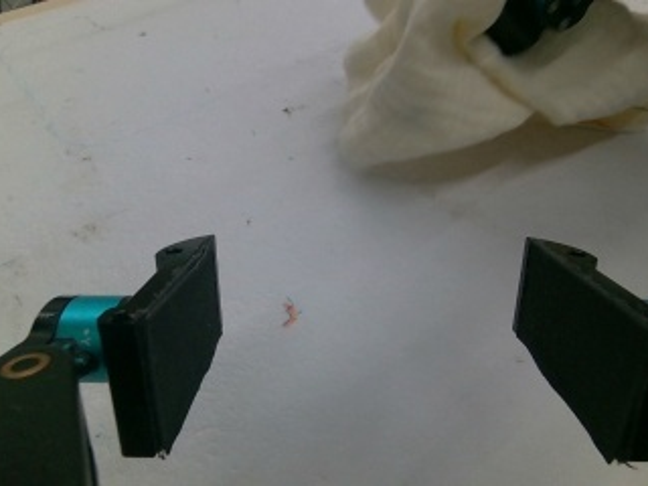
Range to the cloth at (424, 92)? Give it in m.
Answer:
Approximately 0.20 metres.
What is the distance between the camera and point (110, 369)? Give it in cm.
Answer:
Somewhere near 7 centimetres.
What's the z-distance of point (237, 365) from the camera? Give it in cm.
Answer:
Approximately 16 centimetres.
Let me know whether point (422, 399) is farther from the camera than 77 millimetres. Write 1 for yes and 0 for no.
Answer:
1
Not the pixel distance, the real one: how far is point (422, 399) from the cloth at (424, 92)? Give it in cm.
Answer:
Around 13 centimetres.
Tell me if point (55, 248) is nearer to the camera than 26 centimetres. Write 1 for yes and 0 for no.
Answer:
1
